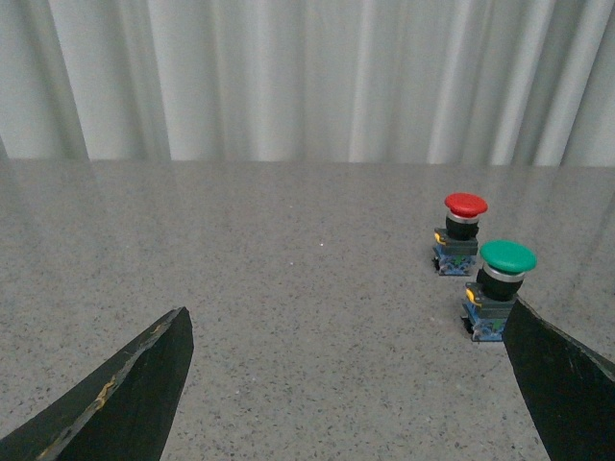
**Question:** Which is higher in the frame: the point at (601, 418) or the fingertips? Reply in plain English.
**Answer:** The fingertips are higher in the frame.

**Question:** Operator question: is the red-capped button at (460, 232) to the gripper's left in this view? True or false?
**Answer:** False.

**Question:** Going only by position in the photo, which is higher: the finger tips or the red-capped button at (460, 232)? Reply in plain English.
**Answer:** The red-capped button at (460, 232) is higher in the photo.

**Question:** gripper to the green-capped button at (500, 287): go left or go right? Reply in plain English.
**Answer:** Aligning the TCP with the green-capped button at (500, 287) requires a shift to the right.

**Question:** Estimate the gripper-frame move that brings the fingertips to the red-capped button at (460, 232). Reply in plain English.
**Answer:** The fingertips will meet the red-capped button at (460, 232) after a gripper-frame move of 13.6 cm to the right, 10.8 cm down and 23.6 cm forward.

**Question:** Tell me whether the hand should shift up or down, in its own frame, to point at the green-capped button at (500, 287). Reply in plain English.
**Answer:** In the end effector's frame, pointing straight at the green-capped button at (500, 287) requires the gripper to move down.

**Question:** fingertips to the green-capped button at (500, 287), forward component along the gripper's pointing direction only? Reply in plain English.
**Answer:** Counting only the direction the gripper points, the green-capped button at (500, 287) is ahead of the jaw tips by 14.3 cm.

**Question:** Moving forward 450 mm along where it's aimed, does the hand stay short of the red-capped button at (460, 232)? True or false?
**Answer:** False.

